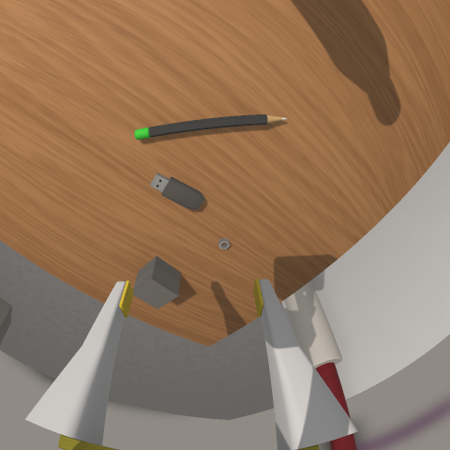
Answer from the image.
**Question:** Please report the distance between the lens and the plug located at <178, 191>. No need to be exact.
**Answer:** 19 cm

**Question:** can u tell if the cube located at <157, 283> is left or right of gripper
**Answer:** left

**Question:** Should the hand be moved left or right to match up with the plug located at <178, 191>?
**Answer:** left

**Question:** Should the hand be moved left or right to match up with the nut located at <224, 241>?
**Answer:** right

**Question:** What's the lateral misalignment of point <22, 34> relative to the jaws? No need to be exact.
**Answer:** left by 15 cm

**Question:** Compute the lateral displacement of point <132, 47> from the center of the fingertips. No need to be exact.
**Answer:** left by 5 cm

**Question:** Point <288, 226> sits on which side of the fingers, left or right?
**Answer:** right

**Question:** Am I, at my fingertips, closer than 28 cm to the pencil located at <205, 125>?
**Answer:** yes

